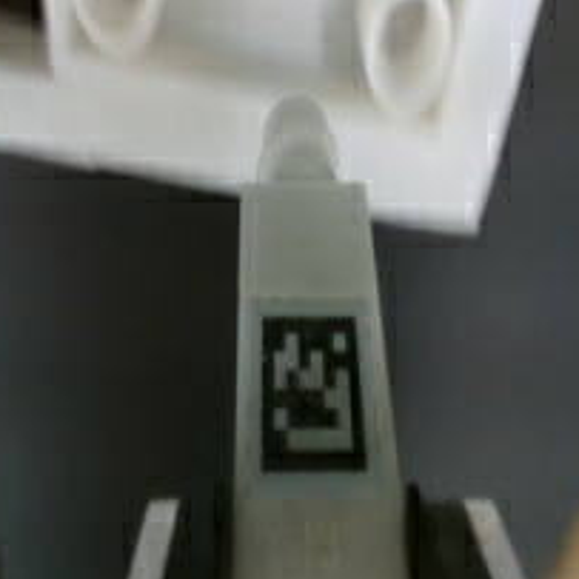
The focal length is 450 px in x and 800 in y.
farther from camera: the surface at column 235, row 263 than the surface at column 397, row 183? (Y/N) Y
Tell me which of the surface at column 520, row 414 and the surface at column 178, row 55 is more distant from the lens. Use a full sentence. As for the surface at column 520, row 414 and the surface at column 178, row 55, the farther away is the surface at column 520, row 414.
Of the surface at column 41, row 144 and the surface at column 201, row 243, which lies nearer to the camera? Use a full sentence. Comparing the surface at column 41, row 144 with the surface at column 201, row 243, the nearer to the camera is the surface at column 41, row 144.
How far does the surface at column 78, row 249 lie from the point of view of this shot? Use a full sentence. The surface at column 78, row 249 lies at roughly 24.2 cm from the camera.
